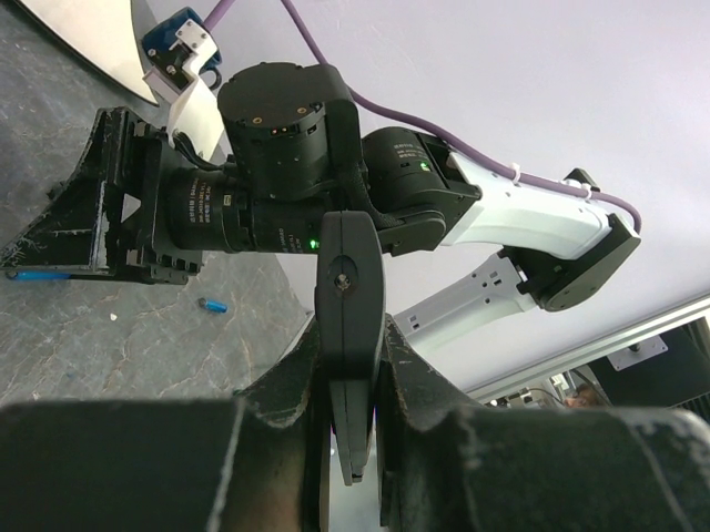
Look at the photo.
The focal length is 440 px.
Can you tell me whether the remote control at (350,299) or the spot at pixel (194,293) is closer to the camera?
It looks like the remote control at (350,299) is nearer.
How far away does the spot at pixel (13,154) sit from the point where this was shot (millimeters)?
Roughly 333 millimeters.
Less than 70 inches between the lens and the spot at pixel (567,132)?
yes
